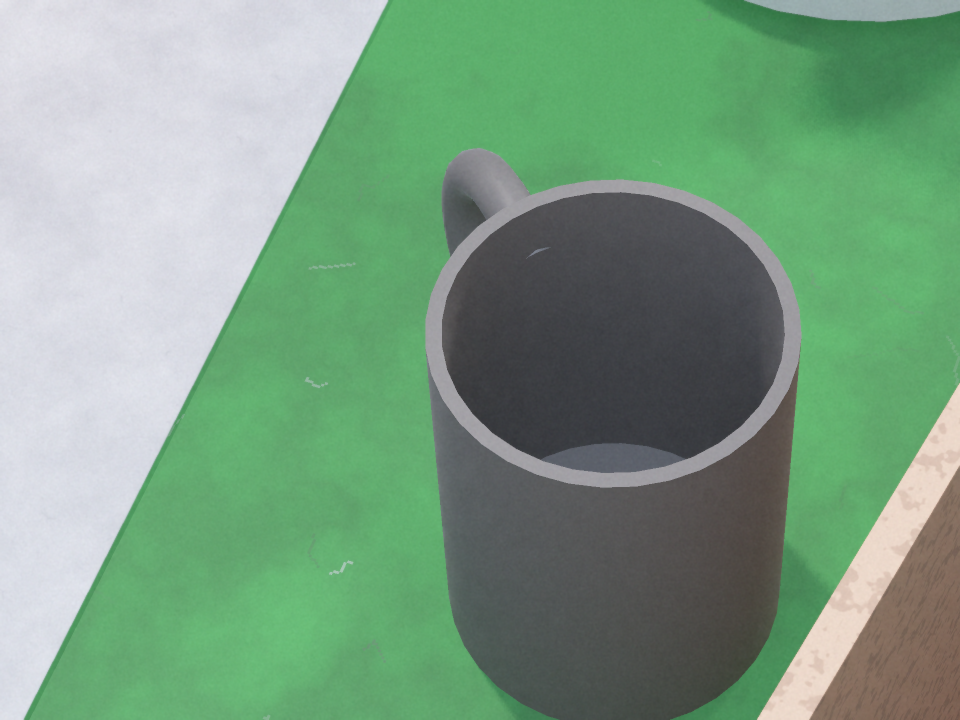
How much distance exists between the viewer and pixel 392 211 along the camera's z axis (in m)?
0.677

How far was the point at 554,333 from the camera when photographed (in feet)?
1.963

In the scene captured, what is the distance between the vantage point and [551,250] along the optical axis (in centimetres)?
57.6

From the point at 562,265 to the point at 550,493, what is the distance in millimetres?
64

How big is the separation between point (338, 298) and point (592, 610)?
129mm

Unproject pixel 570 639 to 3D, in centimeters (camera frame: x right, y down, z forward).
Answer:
(1.7, 5.3, 57.4)

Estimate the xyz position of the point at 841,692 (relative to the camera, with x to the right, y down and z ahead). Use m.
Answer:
(0.051, 0.047, 0.425)

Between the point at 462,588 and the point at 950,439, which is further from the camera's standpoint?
the point at 462,588

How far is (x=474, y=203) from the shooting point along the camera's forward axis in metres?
0.603

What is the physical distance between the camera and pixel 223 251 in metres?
1.756

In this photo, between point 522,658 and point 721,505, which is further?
point 522,658

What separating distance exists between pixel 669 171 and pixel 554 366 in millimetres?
90

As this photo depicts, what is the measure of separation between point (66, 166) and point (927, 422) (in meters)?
1.213

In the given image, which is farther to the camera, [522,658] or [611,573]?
[522,658]

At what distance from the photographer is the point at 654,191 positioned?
56.4 cm

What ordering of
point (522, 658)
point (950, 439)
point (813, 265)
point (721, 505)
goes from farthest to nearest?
point (813, 265), point (522, 658), point (721, 505), point (950, 439)

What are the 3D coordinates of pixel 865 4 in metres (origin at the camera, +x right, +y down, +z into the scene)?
(0.089, -0.082, 0.694)

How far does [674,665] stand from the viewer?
584 millimetres

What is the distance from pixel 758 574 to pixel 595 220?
75 mm

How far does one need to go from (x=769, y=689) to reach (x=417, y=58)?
0.599ft

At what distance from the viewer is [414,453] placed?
2.101ft

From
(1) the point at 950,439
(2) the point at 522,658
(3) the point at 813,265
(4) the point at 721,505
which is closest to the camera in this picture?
(1) the point at 950,439

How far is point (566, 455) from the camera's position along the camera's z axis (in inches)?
24.95
